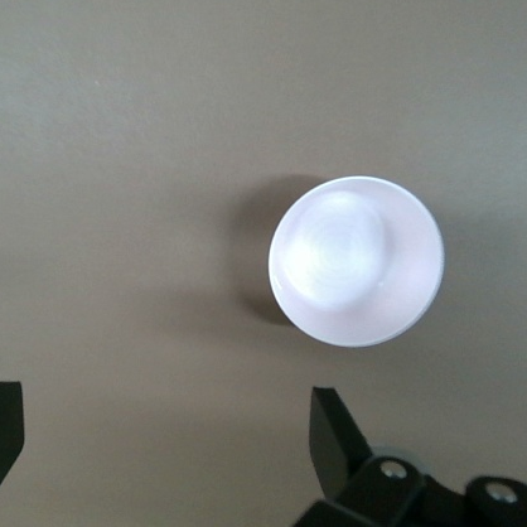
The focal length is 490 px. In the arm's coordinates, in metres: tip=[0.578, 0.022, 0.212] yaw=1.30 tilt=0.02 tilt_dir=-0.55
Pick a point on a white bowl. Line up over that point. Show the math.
White bowl: pixel (358, 243)
Where the gripper would land: (186, 280)
Gap right in the picture ≈ 0.131 m
Gap up in the picture ≈ 0.027 m
Picture right, in the arm's axes = (cos(yaw), sin(yaw)) = (cos(1.30), sin(1.30)) = (0.267, 0.964)
Picture up, in the arm's axes = (-sin(yaw), cos(yaw)) = (-0.964, 0.267)
Move = gap right × picture right + gap up × picture up = 0.131 × (0.267, 0.964) + 0.027 × (-0.964, 0.267) = (0.009, 0.133) m
Goal = tip + move = (0.578, 0.022) + (0.009, 0.133) = (0.587, 0.155) m
Length of the move = √(0.009² + 0.133²) = 0.133 m
Lined up before moving (within 0.02 m)? 0.133 ≥ 0.02, so no
